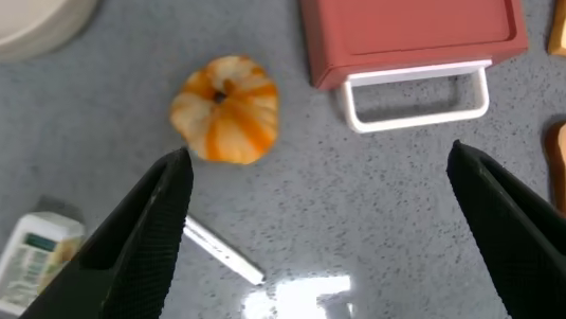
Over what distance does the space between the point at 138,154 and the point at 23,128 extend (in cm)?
11.0

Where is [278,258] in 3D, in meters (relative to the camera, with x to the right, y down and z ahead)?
(-0.004, 0.102, 0.351)

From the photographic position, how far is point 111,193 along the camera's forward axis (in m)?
0.340

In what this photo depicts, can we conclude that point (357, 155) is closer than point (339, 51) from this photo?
No

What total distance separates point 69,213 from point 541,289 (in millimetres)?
373

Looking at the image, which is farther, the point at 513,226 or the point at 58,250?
the point at 58,250

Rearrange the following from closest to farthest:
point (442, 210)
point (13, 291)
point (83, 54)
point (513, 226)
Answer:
point (513, 226) → point (13, 291) → point (83, 54) → point (442, 210)

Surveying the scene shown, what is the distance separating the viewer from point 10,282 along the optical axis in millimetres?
286

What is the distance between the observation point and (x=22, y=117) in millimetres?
339

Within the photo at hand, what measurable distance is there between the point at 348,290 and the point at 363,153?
0.148 m

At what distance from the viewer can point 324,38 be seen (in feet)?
0.976

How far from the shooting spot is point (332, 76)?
314 mm

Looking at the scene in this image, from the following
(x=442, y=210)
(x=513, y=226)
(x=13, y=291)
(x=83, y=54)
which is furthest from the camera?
(x=442, y=210)

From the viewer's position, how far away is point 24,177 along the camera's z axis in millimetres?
334

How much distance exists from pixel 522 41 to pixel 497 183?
297mm

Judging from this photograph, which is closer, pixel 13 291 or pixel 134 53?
pixel 13 291

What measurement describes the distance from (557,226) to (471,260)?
1.129 feet

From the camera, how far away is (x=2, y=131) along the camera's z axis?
336mm

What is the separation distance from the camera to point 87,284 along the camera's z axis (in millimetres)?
69

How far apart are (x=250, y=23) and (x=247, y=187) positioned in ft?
0.569

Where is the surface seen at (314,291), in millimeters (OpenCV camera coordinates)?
(33, 138, 352)

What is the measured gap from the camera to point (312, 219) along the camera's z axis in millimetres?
358

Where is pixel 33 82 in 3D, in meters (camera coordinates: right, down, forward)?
(-0.245, -0.076, 0.343)
